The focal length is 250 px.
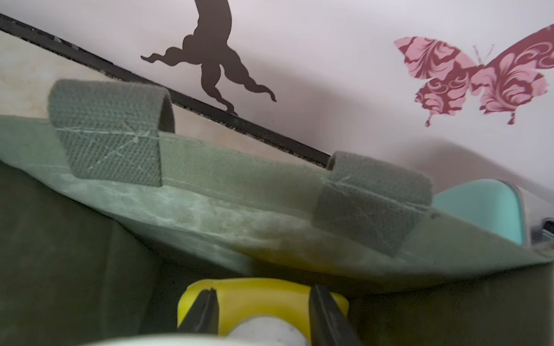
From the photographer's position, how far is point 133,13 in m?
0.371

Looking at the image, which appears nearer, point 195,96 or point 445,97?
point 445,97

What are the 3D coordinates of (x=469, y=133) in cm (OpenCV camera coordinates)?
(27.3, -5.4, 37.2)

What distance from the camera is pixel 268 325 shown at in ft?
0.254

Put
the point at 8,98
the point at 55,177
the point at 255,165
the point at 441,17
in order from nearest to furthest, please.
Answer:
the point at 255,165, the point at 55,177, the point at 441,17, the point at 8,98

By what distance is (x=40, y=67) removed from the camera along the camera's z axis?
40.5 cm

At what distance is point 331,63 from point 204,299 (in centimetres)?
33.2

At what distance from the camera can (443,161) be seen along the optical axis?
427 millimetres

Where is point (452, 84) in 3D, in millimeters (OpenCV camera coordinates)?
(219, -104, 323)

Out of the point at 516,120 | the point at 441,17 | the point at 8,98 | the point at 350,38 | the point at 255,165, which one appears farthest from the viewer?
the point at 8,98

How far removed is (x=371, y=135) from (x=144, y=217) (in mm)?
373

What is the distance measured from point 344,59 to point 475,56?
142 mm

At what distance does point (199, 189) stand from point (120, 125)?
3.9 cm

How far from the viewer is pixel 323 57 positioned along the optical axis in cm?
34.2

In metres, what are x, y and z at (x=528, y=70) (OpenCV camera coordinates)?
(0.273, -0.105, 0.285)

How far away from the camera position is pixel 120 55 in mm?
446

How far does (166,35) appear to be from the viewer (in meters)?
0.386

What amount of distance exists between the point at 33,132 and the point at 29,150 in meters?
0.015

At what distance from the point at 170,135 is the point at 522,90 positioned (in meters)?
0.396

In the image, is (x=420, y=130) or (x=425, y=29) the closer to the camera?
(x=425, y=29)

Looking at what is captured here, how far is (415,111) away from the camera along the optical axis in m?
0.369

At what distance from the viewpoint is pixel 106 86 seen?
9.3 centimetres

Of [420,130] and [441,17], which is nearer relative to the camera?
[441,17]
